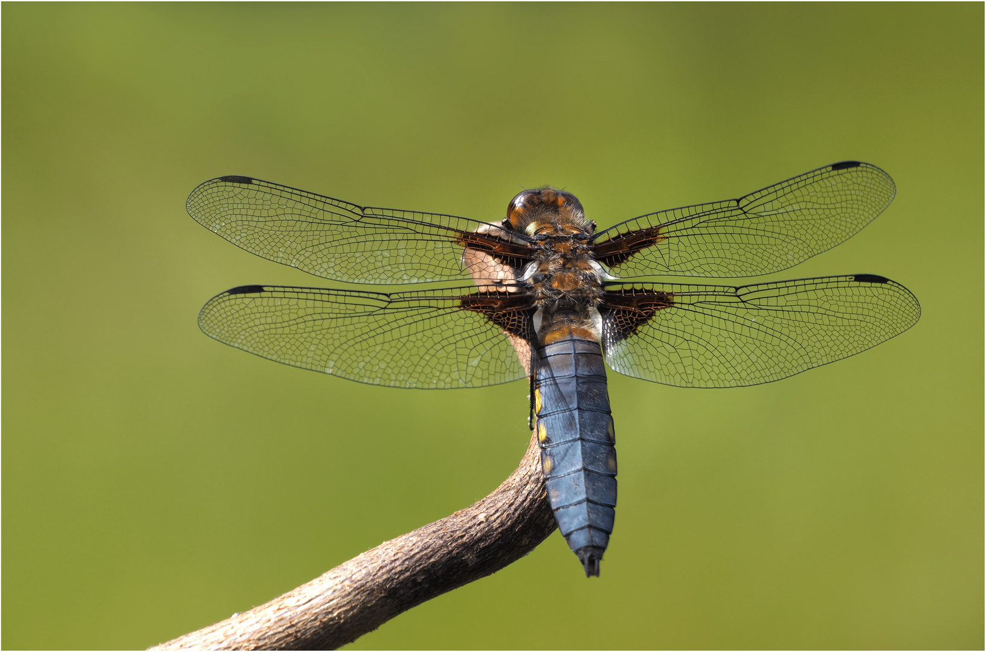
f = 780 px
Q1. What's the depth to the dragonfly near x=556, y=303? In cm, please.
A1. About 7.7 cm.

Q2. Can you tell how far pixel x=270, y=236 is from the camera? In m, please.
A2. Close to 0.078 m.

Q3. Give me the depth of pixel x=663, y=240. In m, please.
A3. Looks like 0.083 m.

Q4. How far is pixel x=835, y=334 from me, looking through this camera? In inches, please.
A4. About 3.1 in.

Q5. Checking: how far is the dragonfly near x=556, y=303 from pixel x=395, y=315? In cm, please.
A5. Approximately 1.6 cm.

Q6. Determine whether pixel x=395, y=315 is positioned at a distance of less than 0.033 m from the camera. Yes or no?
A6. No

